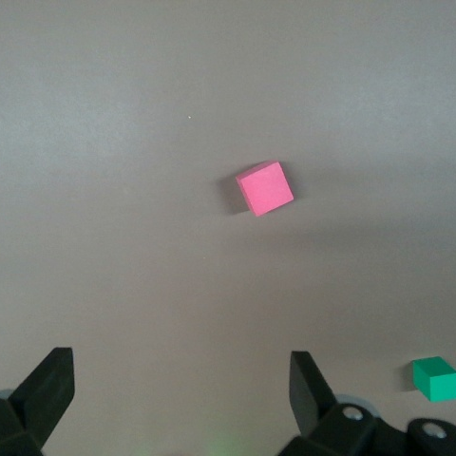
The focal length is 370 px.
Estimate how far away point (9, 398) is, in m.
0.115
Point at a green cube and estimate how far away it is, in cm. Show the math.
Position in the image: (435, 377)
Edges: (436, 357), (436, 401)
Span in the image = 401 − 357 = 44 px
Real span ≈ 7.2 cm
Distance = focal length × real span ÷ span in the image = 370 × 7.2 ÷ 44 = 60.5 cm
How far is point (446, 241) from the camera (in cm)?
60.6
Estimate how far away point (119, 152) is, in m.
0.559
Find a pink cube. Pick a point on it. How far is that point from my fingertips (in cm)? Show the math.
Where the fingertips would meet: at (182, 371), depth ≈ 16.4 cm
Pink cube: at (264, 187), depth ≈ 51.9 cm
Ahead = object depth − fingertip depth = 51.9 − 16.4 = 35.5 cm
Right of the fingertips ≈ 9.4 cm
Down from the fingertips ≈ -12.5 cm
Total distance = √(ahead² + right² + down²) = √(35.5² + 9.4² + (-12.5)²) = 38.8 cm
